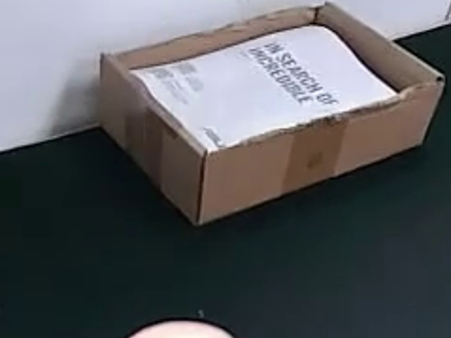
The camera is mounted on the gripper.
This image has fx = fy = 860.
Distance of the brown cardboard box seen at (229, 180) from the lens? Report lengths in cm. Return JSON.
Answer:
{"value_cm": 46.7}
